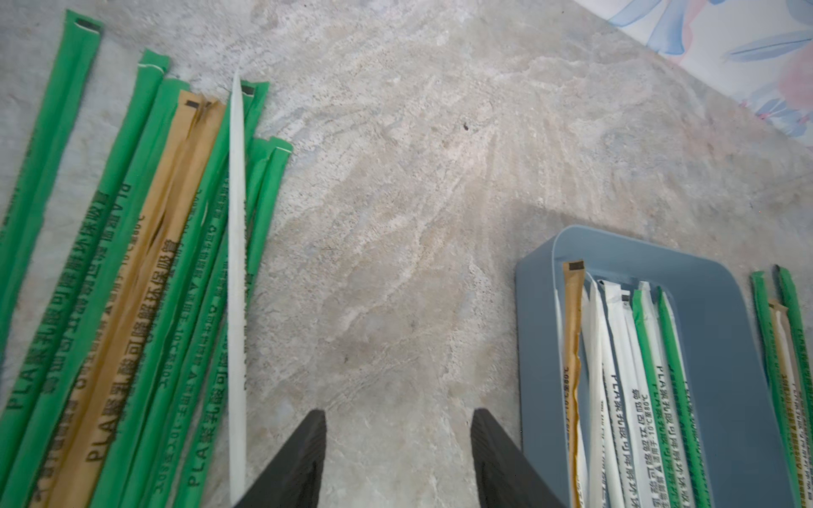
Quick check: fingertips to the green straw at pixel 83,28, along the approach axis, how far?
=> 0.129 m
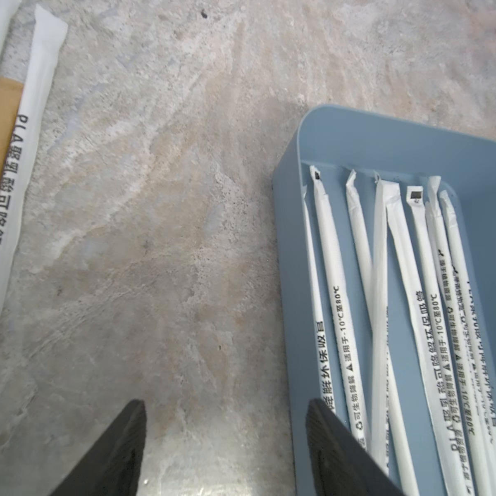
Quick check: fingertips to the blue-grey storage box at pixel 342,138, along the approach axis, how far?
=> 0.116 m
